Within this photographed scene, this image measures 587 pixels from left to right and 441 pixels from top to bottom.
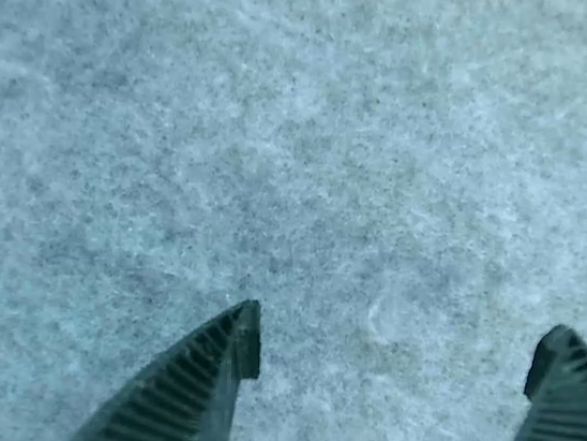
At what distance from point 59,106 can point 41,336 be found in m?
0.07

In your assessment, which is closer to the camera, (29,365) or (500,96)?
(29,365)

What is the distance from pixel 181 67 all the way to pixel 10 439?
115mm

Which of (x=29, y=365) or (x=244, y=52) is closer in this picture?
(x=29, y=365)

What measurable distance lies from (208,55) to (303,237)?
64 mm

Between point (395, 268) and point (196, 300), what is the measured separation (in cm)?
5.9

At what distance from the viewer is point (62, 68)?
149 mm

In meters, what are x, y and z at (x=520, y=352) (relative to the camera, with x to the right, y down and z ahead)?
(0.066, 0.038, 0.140)

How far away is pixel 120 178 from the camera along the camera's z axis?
14.3 centimetres

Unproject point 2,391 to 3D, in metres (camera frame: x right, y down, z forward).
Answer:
(-0.079, 0.046, 0.131)

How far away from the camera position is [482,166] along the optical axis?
5.87 inches

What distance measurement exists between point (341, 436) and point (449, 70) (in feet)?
0.38

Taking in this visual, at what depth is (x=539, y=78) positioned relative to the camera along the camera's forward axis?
158 millimetres

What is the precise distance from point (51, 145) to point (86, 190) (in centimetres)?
1.7

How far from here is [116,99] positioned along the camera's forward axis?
148 mm

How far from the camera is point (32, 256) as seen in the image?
0.452 ft

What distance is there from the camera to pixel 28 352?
133 millimetres

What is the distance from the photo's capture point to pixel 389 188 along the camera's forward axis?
14.6 centimetres

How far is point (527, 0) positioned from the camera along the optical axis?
16.4 cm

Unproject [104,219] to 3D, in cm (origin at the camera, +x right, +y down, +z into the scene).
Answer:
(-5.5, 0.0, 14.1)
